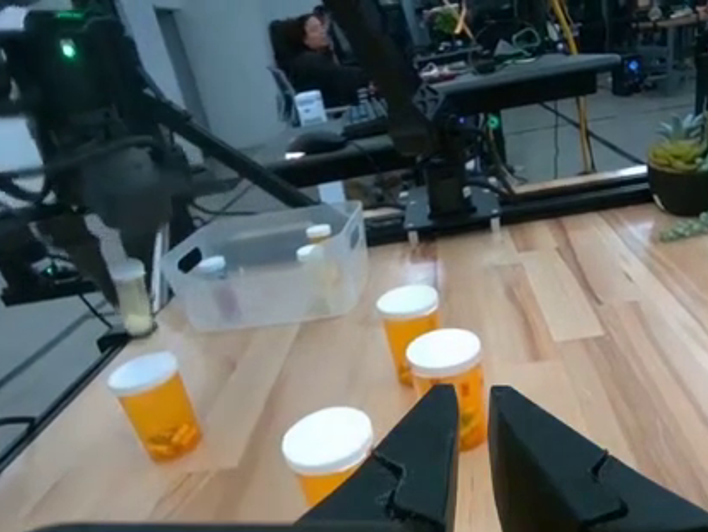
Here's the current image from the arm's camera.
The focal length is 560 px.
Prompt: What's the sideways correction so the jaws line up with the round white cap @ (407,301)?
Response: left 2.5cm

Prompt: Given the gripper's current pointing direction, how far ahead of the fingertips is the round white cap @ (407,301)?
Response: 28.7cm

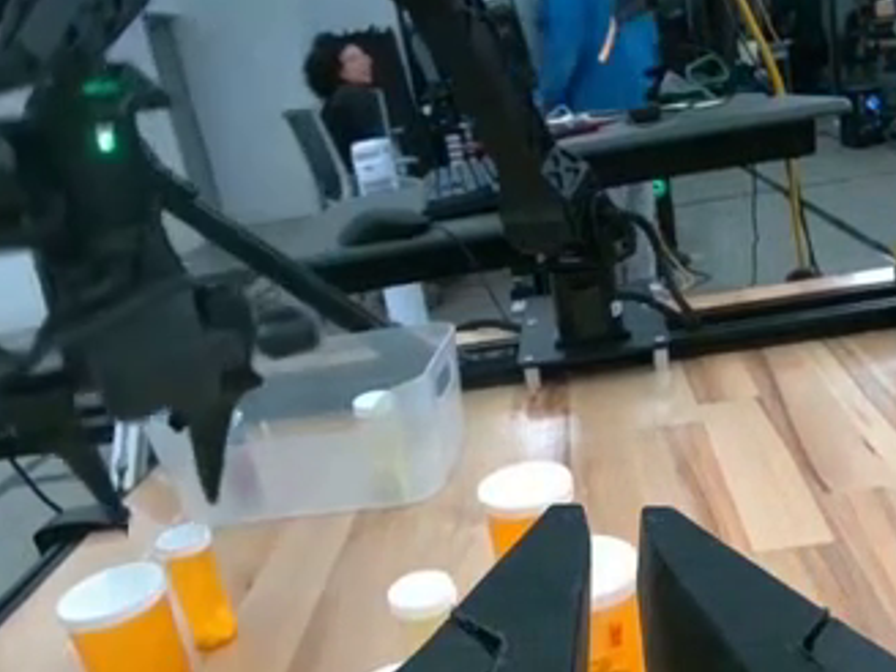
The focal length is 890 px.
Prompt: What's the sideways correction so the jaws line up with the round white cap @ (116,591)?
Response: left 19.8cm

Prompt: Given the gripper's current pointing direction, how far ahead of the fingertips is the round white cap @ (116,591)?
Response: 23.6cm

